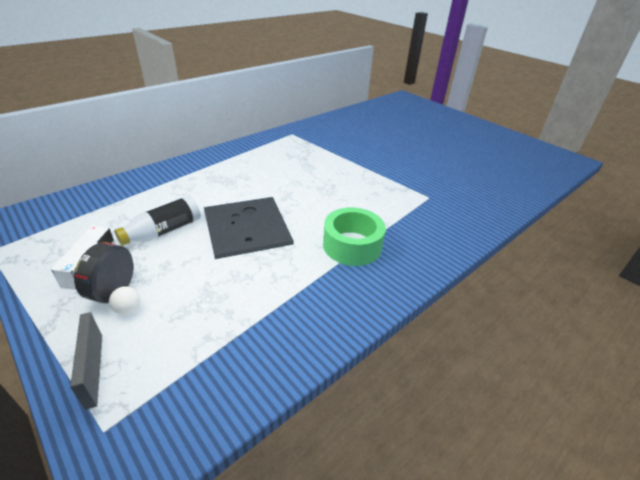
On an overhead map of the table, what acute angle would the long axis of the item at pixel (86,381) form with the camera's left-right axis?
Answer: ~70 deg.
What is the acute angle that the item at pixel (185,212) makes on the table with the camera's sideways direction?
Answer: ~43 deg.
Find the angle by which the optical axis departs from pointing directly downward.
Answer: ~51 deg.
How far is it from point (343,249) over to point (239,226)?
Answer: ~20.4 cm.
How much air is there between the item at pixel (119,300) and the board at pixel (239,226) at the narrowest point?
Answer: ~13.3 cm.
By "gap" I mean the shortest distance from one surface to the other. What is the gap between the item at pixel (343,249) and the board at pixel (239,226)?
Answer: ~5.2 cm.
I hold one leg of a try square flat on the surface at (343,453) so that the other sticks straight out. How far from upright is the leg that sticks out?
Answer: ~0 deg.
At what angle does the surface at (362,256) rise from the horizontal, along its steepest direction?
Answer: ~90 deg.
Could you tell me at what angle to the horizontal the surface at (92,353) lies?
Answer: ~90 deg.
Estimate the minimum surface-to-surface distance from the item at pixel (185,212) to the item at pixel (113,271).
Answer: ~5.0 cm.
